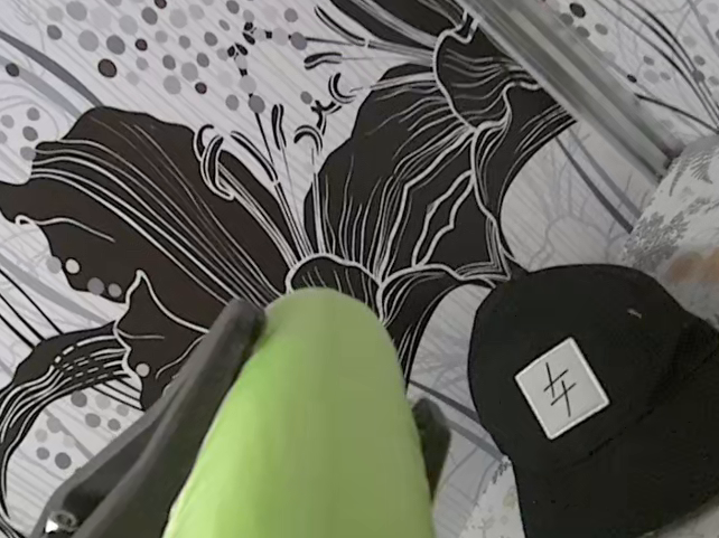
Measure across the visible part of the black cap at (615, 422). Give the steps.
Real size ≈ 18.1 cm
Edge pixels: (562, 268), (652, 530)
Size in the image = √((652 − 562)² + (530 − 268)²) = 277 px
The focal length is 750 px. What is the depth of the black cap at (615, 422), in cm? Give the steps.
Depth = focal length × real size / size in the image = 750 × 18.1 / 277 = 49.0 cm
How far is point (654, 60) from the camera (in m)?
0.662
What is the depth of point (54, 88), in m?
0.598
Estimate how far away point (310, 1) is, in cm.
65.5
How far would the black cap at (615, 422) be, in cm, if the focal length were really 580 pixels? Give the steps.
Depth = focal length × real size / size in the image = 580 × 18.1 / 277 = 37.9 cm
